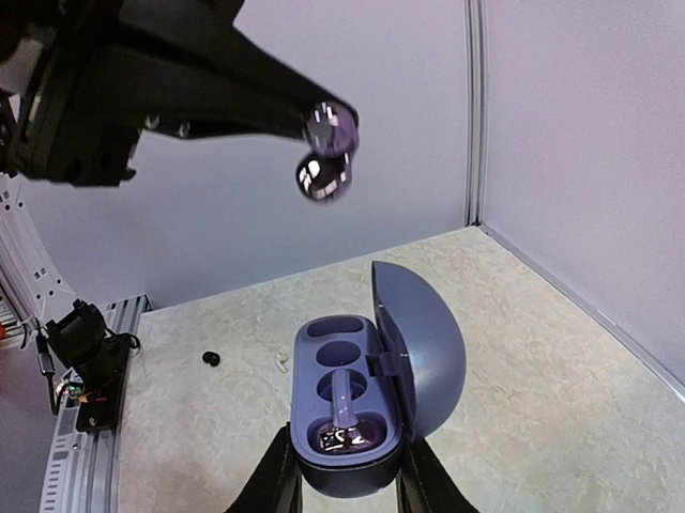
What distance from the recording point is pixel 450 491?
2.34 inches

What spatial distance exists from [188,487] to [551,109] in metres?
0.74

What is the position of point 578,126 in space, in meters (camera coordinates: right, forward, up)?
(0.360, 0.458, 0.198)

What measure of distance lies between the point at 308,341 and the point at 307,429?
0.04 metres

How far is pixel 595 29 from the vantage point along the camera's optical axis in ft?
1.18

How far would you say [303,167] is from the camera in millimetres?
103

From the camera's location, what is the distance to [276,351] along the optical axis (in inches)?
20.03

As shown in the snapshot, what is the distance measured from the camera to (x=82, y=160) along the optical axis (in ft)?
0.29

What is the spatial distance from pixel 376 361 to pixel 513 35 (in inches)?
25.82

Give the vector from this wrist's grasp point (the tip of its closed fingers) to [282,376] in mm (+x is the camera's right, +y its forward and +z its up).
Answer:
(-84, 374, -110)

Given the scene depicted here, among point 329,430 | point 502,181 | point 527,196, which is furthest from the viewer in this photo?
point 502,181

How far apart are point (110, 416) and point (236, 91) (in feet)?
1.65

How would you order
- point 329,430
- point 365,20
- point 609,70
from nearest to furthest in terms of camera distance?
point 329,430 < point 609,70 < point 365,20

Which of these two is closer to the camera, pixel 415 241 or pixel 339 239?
pixel 339 239

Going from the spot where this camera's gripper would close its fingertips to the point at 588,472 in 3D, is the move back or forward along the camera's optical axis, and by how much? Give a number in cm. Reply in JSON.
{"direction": "forward", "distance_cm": 19.0}

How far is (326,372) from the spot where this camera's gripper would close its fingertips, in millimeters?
22

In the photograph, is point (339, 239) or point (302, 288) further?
point (339, 239)

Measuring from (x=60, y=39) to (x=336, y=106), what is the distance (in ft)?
0.28

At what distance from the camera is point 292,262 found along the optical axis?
2.382 feet

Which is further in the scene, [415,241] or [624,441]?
[415,241]

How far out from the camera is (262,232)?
0.68 metres

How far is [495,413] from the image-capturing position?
37.8cm

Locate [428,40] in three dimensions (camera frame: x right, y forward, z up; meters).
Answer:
(0.157, 0.587, 0.401)

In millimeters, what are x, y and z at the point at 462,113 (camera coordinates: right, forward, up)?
(243, 684, 290)

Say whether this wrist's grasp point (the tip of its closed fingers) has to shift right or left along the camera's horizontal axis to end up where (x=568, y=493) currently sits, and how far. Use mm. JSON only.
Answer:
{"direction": "right", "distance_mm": 230}

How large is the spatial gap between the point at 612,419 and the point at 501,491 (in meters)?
0.17

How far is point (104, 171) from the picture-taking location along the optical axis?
105 mm
